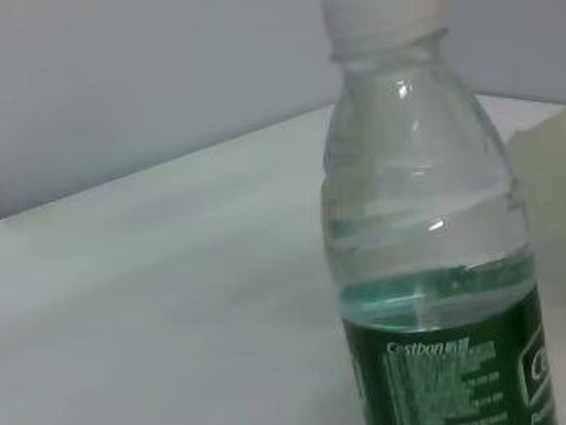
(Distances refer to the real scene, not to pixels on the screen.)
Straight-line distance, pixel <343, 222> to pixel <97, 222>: 51.1 centimeters.
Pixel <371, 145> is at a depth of 28.2 centimeters.
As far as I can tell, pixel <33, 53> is 84.9 centimeters from the camera.
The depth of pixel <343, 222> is 28.7 centimeters.
